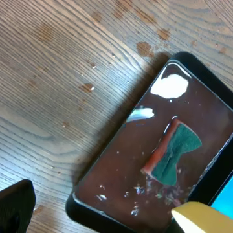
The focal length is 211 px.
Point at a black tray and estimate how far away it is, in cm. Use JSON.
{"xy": [213, 110], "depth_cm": 33.9}
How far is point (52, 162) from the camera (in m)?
0.297
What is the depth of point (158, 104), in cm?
31.6
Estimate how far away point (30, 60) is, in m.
0.269
